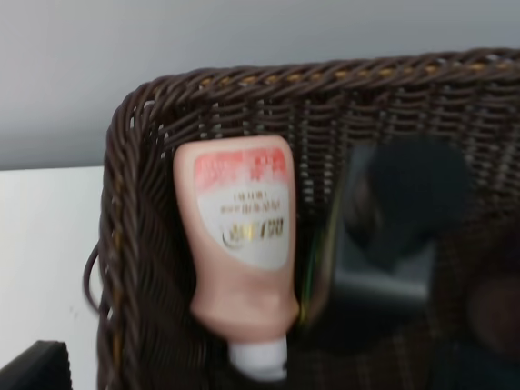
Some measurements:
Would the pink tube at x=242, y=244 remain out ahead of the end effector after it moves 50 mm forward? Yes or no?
yes
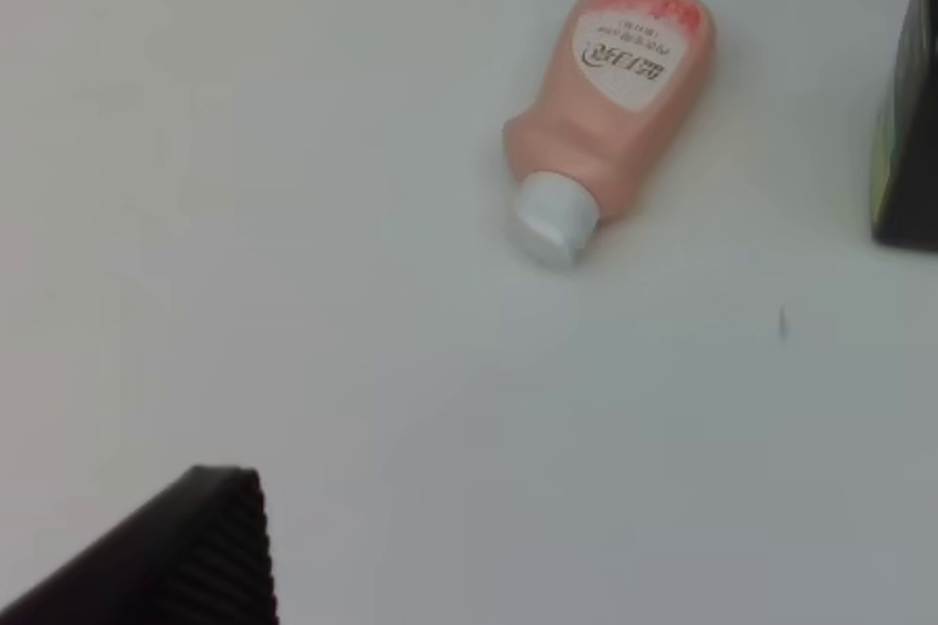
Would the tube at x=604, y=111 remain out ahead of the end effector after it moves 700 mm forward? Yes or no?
no
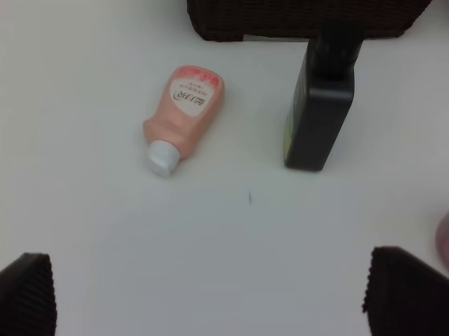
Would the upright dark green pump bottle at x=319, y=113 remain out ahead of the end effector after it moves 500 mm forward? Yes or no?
no
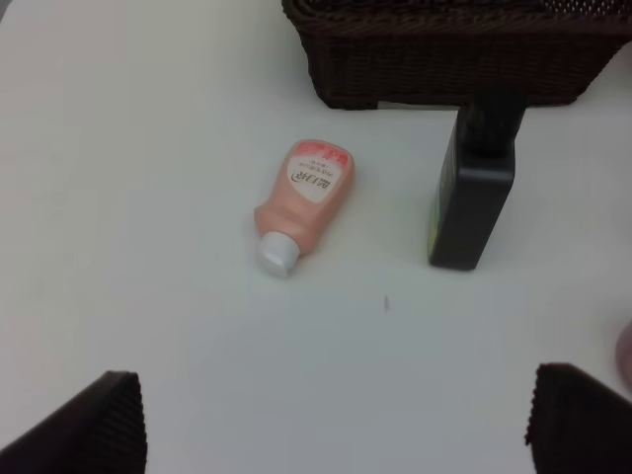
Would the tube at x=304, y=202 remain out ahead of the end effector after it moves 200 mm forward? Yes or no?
yes
